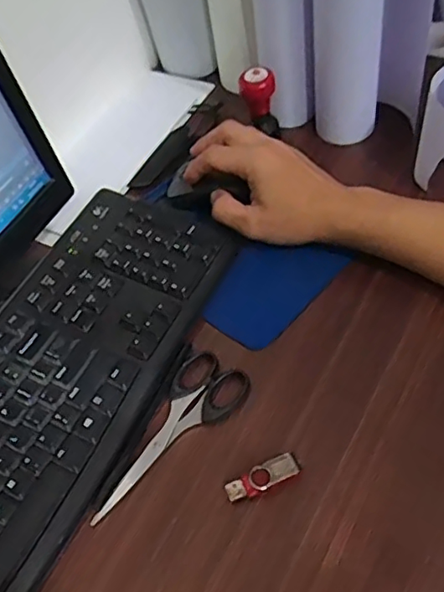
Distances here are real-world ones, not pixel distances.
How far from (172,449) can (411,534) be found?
17.8 cm

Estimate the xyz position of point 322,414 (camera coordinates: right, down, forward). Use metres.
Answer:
(0.075, 0.089, 0.431)

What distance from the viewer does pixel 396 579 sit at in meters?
0.358

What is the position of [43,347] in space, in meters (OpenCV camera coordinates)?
(-0.142, 0.042, 0.470)

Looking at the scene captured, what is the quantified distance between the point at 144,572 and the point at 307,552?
10.9 cm

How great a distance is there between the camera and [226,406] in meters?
0.442

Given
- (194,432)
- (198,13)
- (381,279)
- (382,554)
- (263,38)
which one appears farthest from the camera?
(198,13)

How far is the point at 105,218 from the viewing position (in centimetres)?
54.9

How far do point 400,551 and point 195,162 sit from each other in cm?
36.3

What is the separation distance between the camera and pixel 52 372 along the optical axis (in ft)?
1.498

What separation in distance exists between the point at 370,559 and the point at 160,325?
23.8 centimetres

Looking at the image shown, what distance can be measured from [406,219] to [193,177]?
0.198 meters

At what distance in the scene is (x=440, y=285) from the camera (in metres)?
0.472

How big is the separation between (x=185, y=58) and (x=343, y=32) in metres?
0.222

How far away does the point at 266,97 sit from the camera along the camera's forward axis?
1.897 ft

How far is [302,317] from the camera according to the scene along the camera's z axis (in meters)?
0.480

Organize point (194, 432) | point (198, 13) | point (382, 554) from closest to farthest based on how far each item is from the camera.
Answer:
point (382, 554) < point (194, 432) < point (198, 13)

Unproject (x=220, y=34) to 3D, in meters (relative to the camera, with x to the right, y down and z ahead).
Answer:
(-0.001, -0.274, 0.654)

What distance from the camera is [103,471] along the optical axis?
0.415m

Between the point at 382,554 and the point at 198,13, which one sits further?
the point at 198,13

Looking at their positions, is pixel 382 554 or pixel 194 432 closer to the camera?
pixel 382 554

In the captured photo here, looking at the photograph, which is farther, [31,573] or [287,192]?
[287,192]

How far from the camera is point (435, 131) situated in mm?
516
